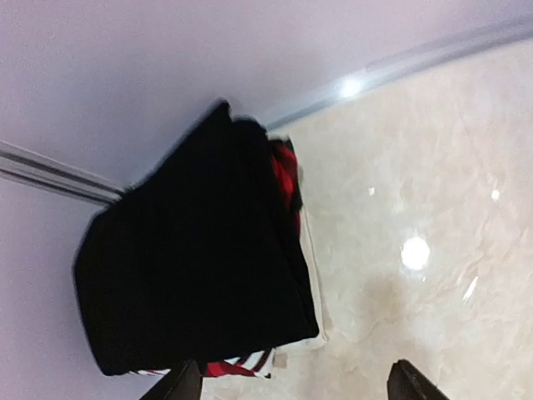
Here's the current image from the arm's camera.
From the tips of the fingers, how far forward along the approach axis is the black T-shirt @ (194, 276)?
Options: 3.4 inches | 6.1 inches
6.1 inches
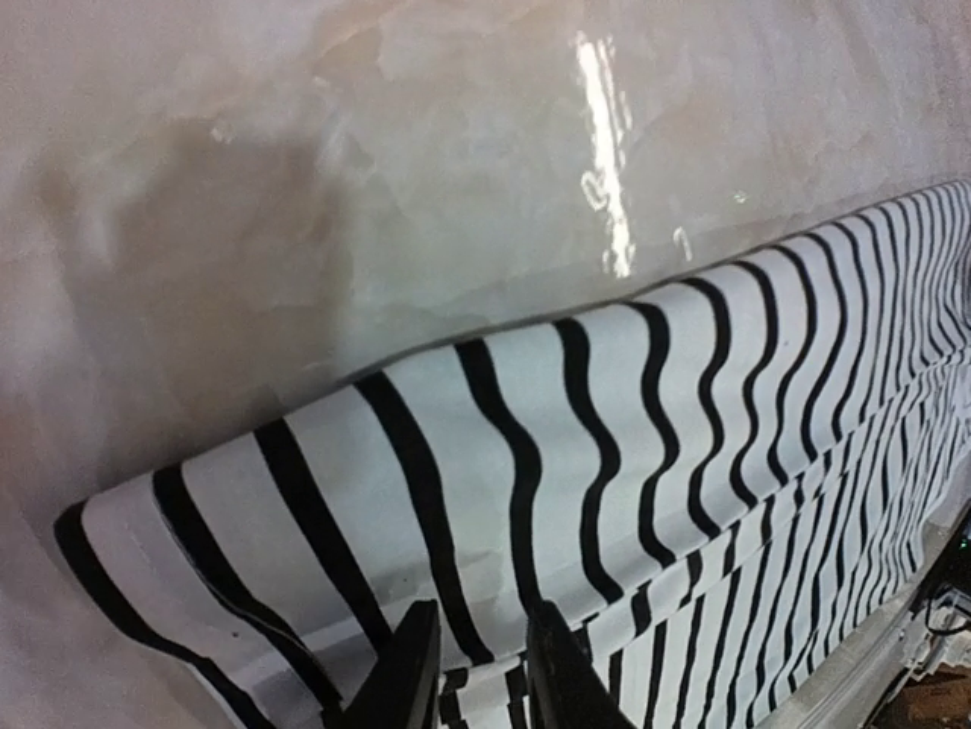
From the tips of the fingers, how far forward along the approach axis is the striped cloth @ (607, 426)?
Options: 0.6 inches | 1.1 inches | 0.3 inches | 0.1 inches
1.1 inches
